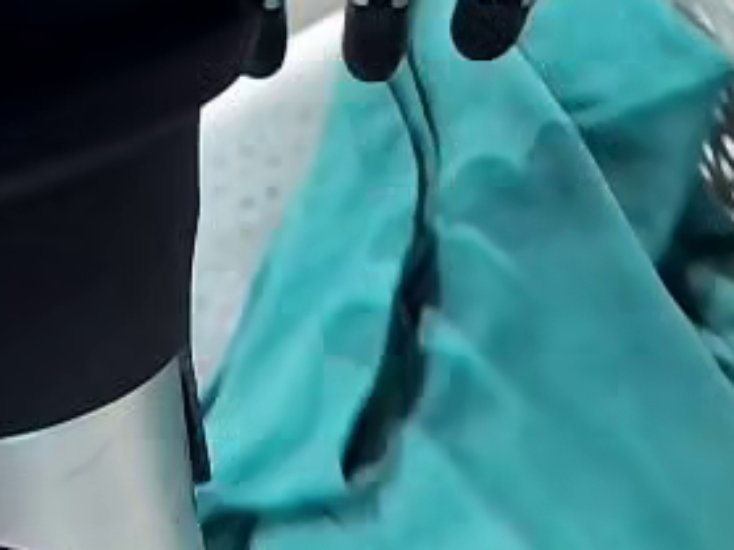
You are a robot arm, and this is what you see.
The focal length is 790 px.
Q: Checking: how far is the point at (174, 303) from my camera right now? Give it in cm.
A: The point at (174, 303) has a depth from the camera of 6.0 centimeters.
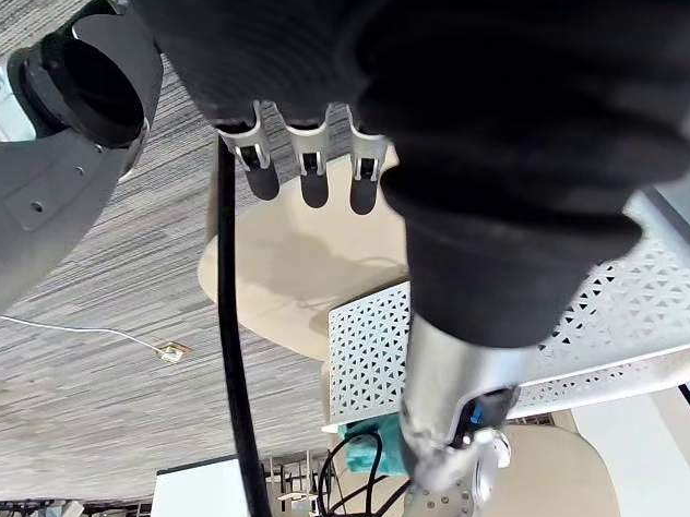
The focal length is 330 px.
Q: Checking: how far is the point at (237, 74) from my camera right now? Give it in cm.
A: The point at (237, 74) has a depth from the camera of 6.5 centimeters.
